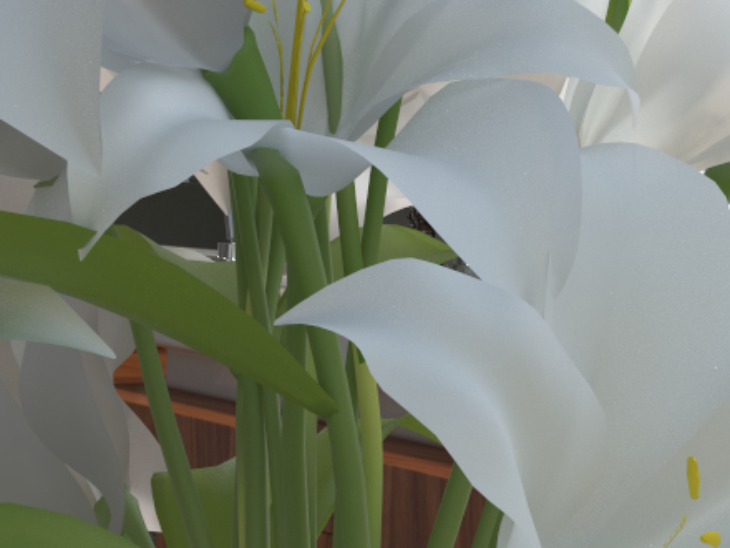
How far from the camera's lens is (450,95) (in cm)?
37

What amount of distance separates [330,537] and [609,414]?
1127mm

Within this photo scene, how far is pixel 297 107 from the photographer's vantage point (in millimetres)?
417

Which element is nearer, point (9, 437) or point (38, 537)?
point (38, 537)

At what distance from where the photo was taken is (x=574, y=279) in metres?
0.34

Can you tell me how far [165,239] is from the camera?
248cm

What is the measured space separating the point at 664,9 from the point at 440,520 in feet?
0.52

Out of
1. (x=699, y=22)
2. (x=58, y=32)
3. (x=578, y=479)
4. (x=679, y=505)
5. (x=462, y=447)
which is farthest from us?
(x=699, y=22)

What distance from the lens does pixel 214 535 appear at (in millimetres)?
552

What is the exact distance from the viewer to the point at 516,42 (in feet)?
1.21

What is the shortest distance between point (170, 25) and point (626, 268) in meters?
0.13

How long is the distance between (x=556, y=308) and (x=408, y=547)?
3.55 ft

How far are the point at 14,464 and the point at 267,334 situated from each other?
9 cm

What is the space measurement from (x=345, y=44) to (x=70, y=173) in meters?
0.11

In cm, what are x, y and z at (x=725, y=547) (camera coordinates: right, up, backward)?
(9, -7, -36)

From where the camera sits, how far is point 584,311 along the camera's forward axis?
35 centimetres

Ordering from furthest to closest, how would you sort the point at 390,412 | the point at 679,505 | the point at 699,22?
the point at 390,412 > the point at 699,22 > the point at 679,505

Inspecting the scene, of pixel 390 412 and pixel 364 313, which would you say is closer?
pixel 364 313

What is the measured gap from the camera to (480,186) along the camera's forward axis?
334mm

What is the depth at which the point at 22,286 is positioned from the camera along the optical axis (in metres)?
0.35

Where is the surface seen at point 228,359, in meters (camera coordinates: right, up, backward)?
(-0.04, -0.02, -0.38)

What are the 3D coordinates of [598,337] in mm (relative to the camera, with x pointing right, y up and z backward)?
(56, -15, -359)

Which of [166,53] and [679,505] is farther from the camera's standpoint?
[679,505]
